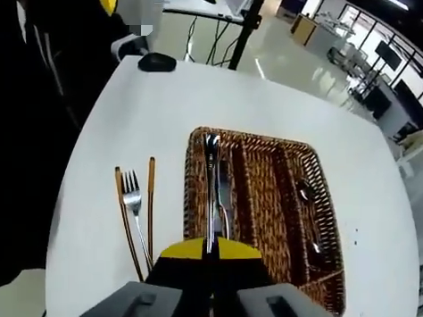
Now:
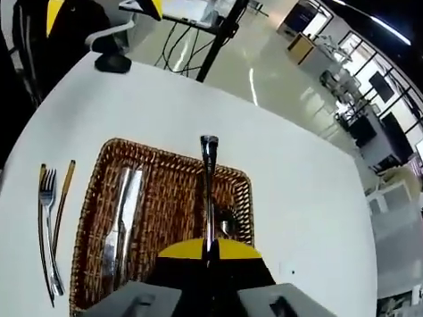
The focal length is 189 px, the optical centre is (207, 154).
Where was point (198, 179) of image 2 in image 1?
[273, 157]
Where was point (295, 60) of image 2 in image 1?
[300, 41]
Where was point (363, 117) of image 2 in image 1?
[376, 88]
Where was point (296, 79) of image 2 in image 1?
[305, 60]
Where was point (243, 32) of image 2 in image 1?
hidden
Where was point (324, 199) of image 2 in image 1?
[365, 165]
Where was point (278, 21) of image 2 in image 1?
[275, 6]
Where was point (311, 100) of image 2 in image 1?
[323, 79]
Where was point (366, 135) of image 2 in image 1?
[381, 106]
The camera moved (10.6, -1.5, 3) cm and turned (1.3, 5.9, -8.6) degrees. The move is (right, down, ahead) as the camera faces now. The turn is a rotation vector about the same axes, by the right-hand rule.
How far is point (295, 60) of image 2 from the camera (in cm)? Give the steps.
In image 1: (300, 41)
Lens distortion: too large to triangulate
Depth ≈ 402.2 cm
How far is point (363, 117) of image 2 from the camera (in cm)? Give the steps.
In image 1: (376, 88)
Lens distortion: too large to triangulate
Depth ≈ 300.6 cm
